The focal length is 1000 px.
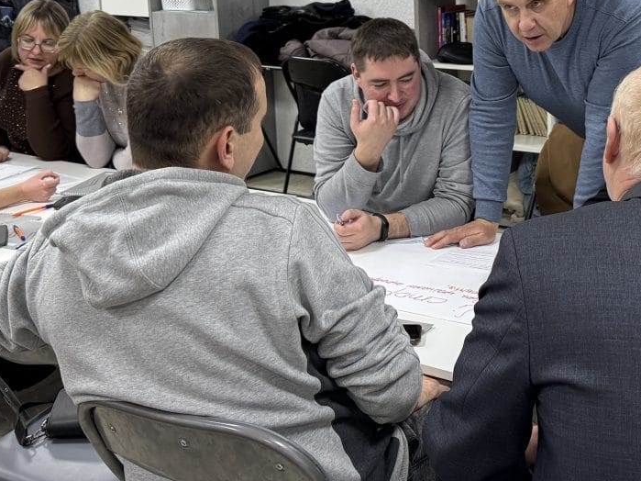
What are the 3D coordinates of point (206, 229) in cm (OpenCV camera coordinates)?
(-15, -2, 142)

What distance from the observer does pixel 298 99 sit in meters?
5.12

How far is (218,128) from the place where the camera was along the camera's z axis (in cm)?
150

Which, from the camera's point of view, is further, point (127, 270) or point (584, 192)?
point (584, 192)

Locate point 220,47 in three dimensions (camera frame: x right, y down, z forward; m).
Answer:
(-0.15, -0.30, 1.54)

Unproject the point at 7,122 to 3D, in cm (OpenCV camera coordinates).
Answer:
(-114, -44, 382)

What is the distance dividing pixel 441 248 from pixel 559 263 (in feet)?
4.30

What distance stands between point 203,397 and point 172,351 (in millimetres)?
77

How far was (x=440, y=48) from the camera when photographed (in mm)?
5295

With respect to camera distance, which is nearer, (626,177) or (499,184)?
(626,177)

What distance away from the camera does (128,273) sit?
140cm

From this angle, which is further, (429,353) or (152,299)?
(429,353)

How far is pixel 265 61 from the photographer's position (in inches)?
227

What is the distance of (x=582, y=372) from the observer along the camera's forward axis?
46.1 inches

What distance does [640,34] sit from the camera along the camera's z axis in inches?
101

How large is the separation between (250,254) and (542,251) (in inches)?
16.7

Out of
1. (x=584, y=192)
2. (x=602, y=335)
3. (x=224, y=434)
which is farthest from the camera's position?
(x=584, y=192)

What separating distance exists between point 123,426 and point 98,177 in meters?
1.57

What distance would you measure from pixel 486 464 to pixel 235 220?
486mm

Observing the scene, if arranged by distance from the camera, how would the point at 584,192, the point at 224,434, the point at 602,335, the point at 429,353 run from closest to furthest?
the point at 602,335, the point at 224,434, the point at 429,353, the point at 584,192

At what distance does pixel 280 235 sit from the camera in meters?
1.44

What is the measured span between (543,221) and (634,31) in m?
1.52

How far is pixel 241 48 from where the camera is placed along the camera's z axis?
5.39 ft
